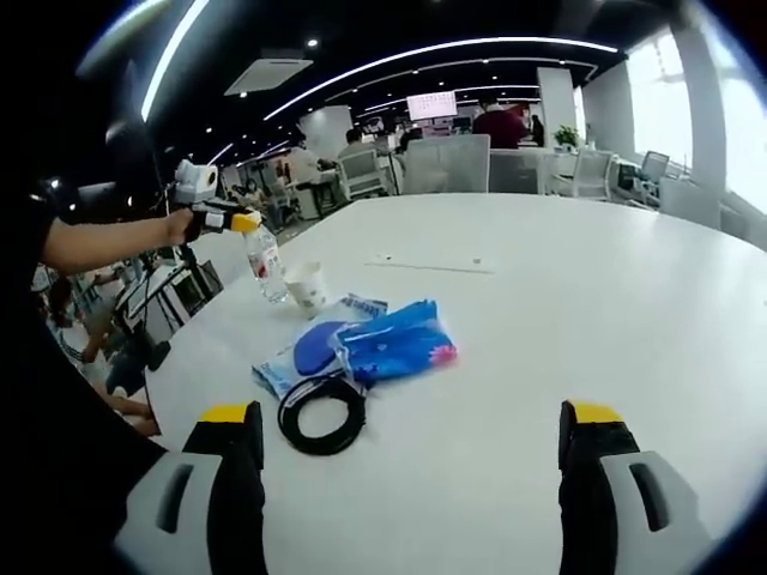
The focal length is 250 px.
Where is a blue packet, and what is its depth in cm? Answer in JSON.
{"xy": [405, 342], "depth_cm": 31.8}
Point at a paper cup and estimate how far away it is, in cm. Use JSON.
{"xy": [305, 280], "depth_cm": 40.8}
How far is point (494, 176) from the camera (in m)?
1.20
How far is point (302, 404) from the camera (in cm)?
29.6
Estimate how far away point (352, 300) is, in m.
0.45
